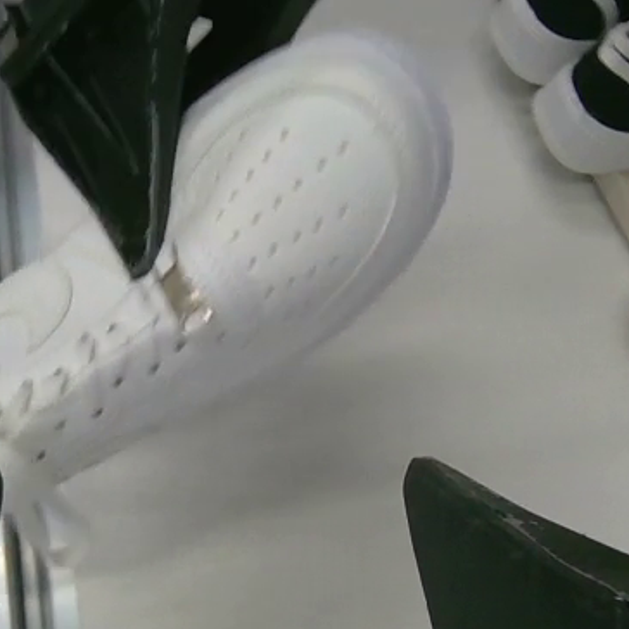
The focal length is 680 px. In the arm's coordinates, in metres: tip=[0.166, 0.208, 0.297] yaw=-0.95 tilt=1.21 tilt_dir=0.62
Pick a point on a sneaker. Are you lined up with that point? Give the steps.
Sneaker: pixel (313, 177)
Where the gripper would land if it went straight down: (208, 572)
Gap right in the image ≈ 0.031 m
Gap up in the image ≈ 0.095 m
Image right, in the arm's axes = (cos(yaw), sin(yaw)) = (cos(-0.95), sin(-0.95)) = (0.582, -0.813)
Image up, in the arm's axes = (-sin(yaw), cos(yaw)) = (0.813, 0.582)
Move = gap right · image right + gap up · image up = 0.031 · (0.582, -0.813) + 0.095 · (0.813, 0.582) = (0.095, 0.030) m
New position = tip + move = (0.166, 0.208) + (0.095, 0.030) = (0.261, 0.238) m
Length of the move = √(0.095² + 0.030²) = 0.100 m
Lined up (within 0.02 m)? 0.100 ≥ 0.02, so no
